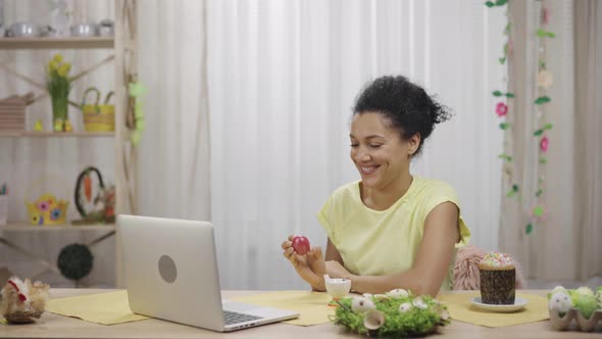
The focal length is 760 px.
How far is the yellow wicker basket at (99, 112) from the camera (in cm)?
384.6
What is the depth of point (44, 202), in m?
3.871
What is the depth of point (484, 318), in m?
1.820
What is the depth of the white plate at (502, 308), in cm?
183.1
